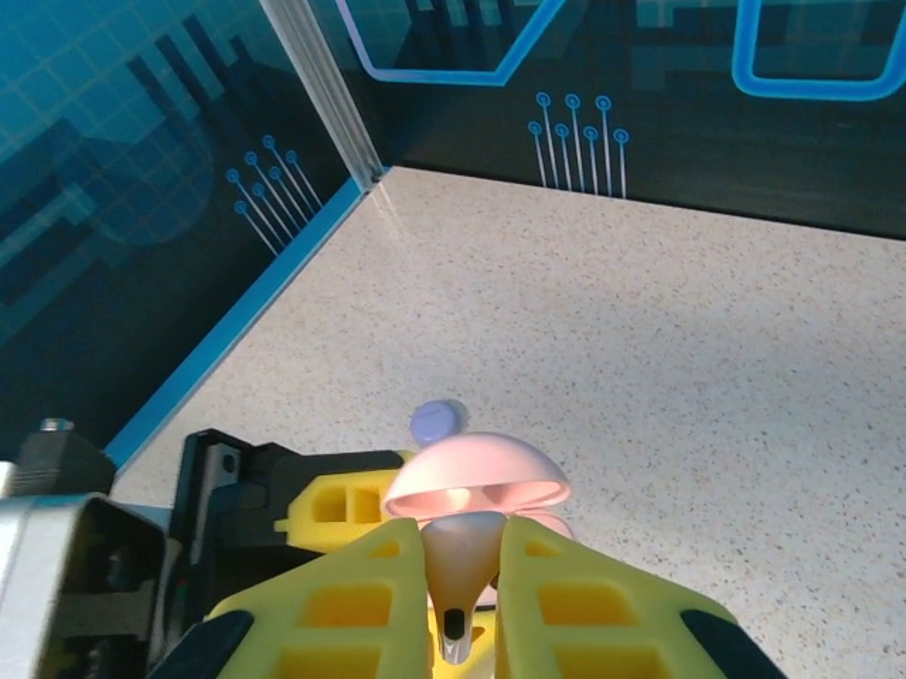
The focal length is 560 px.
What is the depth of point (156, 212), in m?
0.67
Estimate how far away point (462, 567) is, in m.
0.09
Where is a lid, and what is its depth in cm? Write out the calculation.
Location: (470, 473)
Opposite edges: (393, 480), (559, 469)
Span in the image = √((559 − 393)² + (480 − 469)²) = 166 px
Actual span ≈ 4.1 cm
Depth = focal length × actual span ÷ span in the image = 560 × 4.1 ÷ 166 = 13.8 cm
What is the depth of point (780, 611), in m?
0.39
